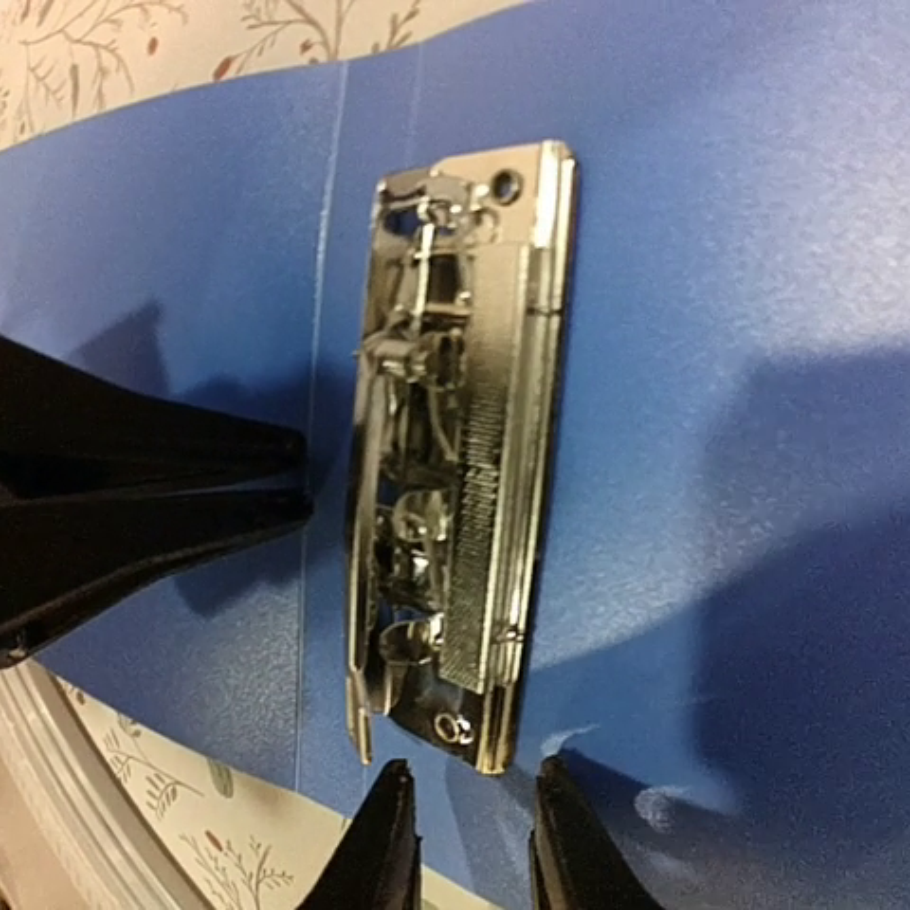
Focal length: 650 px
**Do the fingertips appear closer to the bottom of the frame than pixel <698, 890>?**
No.

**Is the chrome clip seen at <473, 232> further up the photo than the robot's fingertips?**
Yes.

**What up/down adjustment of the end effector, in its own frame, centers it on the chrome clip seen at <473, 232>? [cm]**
For the arm to point straight at the chrome clip seen at <473, 232>, its up/down shift in the gripper frame is 7.8 cm up.

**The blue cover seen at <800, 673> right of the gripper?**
yes

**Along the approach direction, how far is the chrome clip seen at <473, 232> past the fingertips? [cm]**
The chrome clip seen at <473, 232> is 3.5 cm ahead.

